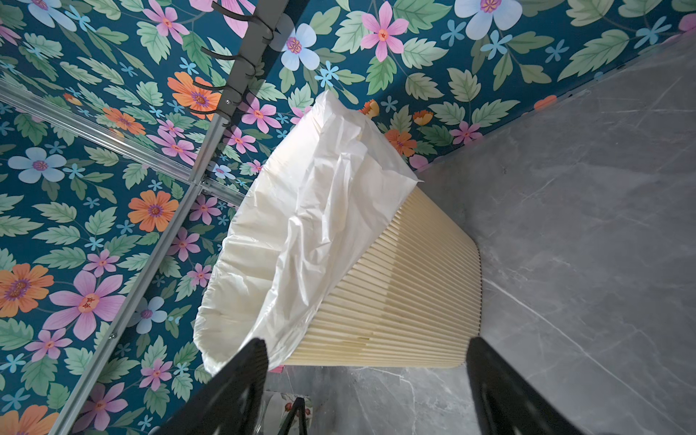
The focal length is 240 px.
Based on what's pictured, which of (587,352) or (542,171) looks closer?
(587,352)

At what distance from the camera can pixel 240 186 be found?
2.706ft

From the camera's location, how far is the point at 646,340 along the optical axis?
0.227 meters

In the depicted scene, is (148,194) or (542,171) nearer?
(542,171)

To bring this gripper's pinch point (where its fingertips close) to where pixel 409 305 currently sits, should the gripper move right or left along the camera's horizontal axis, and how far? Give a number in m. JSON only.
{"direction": "right", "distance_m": 0.050}

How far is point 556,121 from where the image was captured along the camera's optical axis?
0.374m

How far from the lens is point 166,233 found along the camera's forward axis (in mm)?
685

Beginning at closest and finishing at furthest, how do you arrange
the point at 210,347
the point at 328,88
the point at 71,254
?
the point at 210,347, the point at 328,88, the point at 71,254

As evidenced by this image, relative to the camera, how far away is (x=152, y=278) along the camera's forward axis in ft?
2.135

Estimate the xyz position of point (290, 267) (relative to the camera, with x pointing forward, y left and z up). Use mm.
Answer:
(158, 44, -34)

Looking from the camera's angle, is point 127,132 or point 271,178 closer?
point 271,178

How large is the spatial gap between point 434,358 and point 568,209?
24.9 centimetres

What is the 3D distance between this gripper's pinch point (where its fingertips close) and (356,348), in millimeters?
136

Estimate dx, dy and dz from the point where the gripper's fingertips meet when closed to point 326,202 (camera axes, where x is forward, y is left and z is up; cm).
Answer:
(7.7, 2.3, 5.7)

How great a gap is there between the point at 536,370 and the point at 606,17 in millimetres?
418

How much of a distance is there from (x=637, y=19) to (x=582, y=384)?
0.415 meters

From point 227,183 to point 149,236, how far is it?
252 mm

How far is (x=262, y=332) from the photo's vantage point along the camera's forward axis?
0.154 metres

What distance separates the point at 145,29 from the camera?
0.418 metres

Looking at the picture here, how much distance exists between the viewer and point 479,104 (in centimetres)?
43.8

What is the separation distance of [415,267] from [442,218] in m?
0.093

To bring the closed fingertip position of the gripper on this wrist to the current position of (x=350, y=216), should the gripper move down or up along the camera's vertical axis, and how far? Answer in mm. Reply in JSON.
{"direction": "up", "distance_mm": 48}

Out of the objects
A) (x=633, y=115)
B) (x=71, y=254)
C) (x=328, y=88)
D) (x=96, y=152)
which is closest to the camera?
(x=633, y=115)

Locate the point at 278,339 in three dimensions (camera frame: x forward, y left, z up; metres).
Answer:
(0.162, 0.054, -0.079)

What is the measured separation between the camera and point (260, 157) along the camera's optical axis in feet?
2.209

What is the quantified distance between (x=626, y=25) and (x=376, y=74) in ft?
1.099

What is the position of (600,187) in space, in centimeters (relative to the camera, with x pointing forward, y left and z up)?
(30.1, -29.8, 2.8)
